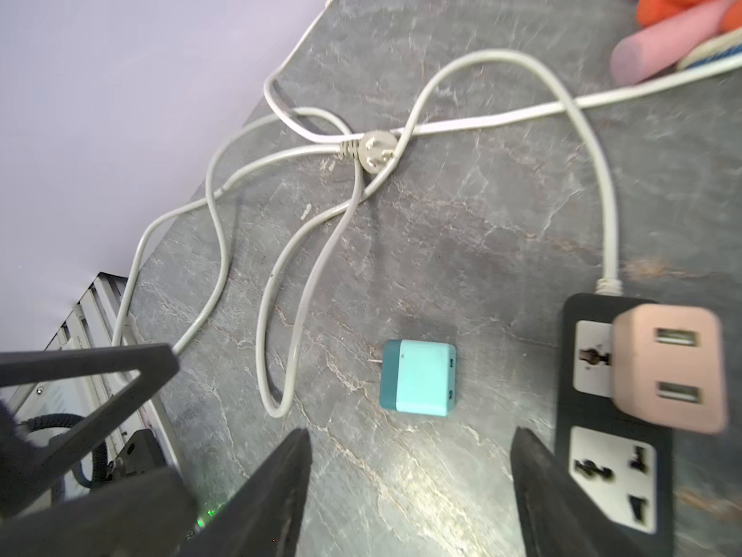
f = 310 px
In the camera view, which way is the teal plug from the small USB port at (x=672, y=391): left or right?
A: right B: left
Answer: B
With the teal plug as the destination, does the small USB port travel closer to the camera or farther from the camera?
A: closer B: farther
Answer: B
